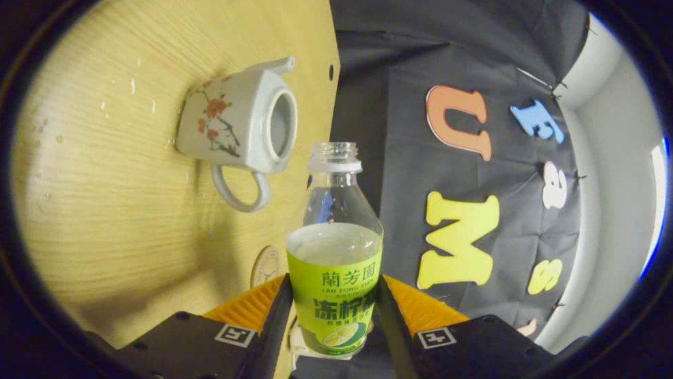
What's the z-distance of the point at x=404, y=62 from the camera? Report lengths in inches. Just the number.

30.7

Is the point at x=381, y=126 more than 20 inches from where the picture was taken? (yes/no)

yes

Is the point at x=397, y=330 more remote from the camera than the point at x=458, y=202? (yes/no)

no

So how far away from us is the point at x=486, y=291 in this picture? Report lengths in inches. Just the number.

23.3

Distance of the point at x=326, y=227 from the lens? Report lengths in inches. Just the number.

4.3

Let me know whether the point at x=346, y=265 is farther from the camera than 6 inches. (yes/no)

no

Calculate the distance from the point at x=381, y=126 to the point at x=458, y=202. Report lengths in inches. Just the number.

15.6

